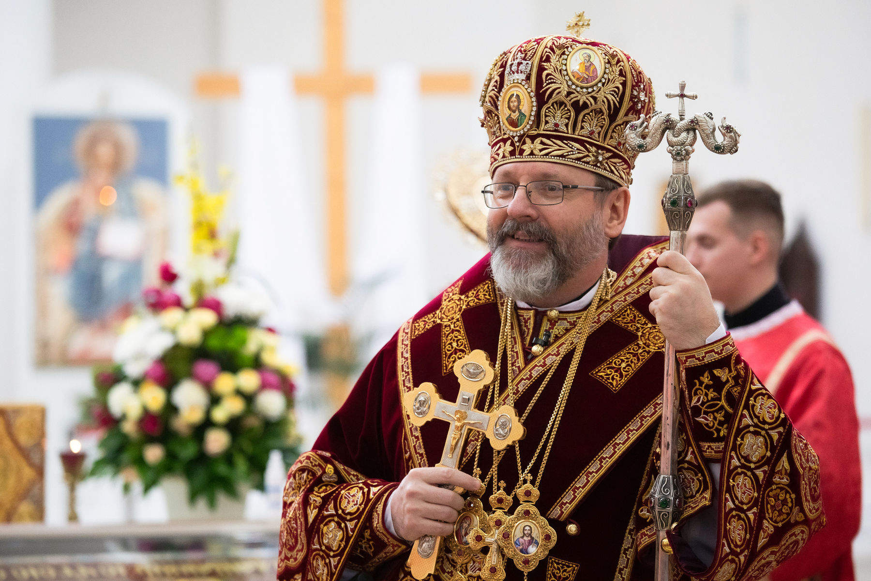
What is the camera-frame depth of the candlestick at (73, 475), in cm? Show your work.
Opposite edges: (73, 438), (73, 523)
Real size across the view ≈ 32.6 cm
Size in pixels = 523 - 438 = 85 px
Focal length ≈ 1890 px
Depth = focal length · real size / size in pixels = 1890 · 32.6 / 85 = 724.9 cm
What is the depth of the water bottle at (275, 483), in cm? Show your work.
Opposite edges: (279, 450), (270, 510)
Real size across the view ≈ 30.2 cm
Size in pixels = √((279 - 270)² + (510 - 450)²) = 61 px
Depth = focal length · real size / size in pixels = 1890 · 30.2 / 61 = 935.7 cm
